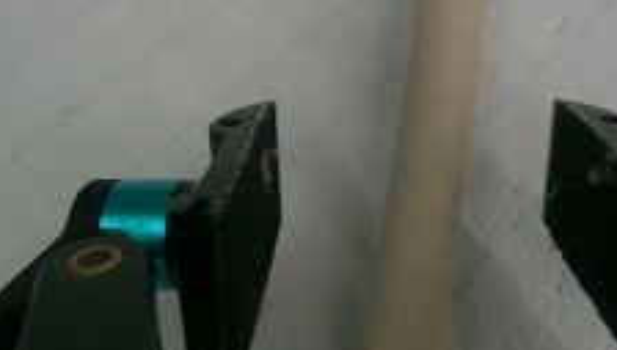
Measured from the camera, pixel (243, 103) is 4.9 inches away.
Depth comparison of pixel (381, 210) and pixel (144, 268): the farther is pixel (381, 210).
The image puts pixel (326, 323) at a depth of 4.4 inches.
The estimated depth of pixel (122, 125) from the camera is 5.0 inches.
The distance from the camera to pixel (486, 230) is 4.5 inches.
